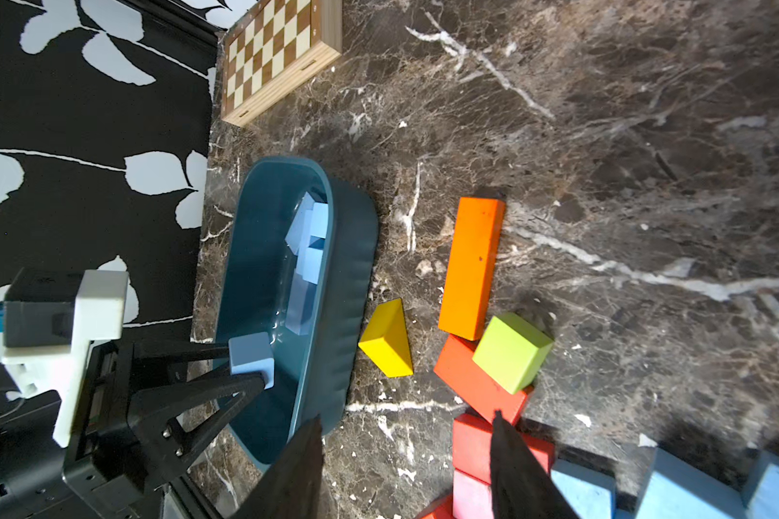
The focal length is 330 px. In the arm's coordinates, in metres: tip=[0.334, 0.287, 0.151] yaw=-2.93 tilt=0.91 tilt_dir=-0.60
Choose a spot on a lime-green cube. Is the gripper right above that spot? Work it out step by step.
Lime-green cube: at (511, 351)
Going straight down, the gripper lands at: (545, 365)
Gap right in the image ≈ -0.013 m
Gap up in the image ≈ 0.008 m
Image right, in the arm's axes = (cos(yaw), sin(yaw)) = (cos(-2.93), sin(-2.93)) = (-0.978, -0.210)
Image up, in the arm's axes = (-sin(yaw), cos(yaw)) = (0.210, -0.978)
Move = gap right · image right + gap up · image up = -0.013 · (-0.978, -0.210) + 0.008 · (0.210, -0.978) = (0.014, -0.005) m
Target = tip + move = (0.334, 0.287) + (0.014, -0.005) = (0.348, 0.282) m
Length of the move = √(0.014² + (-0.005)²) = 0.015 m
Lined up (within 0.02 m)? 0.015 < 0.02, so yes
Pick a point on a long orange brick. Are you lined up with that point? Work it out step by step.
Long orange brick: at (479, 216)
Going straight down, the gripper lands at: (545, 365)
Gap right in the image ≈ -0.037 m
Gap up in the image ≈ 0.086 m
Image right, in the arm's axes = (cos(yaw), sin(yaw)) = (cos(-2.93), sin(-2.93)) = (-0.978, -0.210)
Image up, in the arm's axes = (-sin(yaw), cos(yaw)) = (0.210, -0.978)
Move = gap right · image right + gap up · image up = -0.037 · (-0.978, -0.210) + 0.086 · (0.210, -0.978) = (0.054, -0.076) m
Target = tip + move = (0.334, 0.287) + (0.054, -0.076) = (0.388, 0.211) m
Length of the move = √(0.054² + (-0.076)²) = 0.093 m
Lined up (within 0.02 m)? 0.093 ≥ 0.02, so no
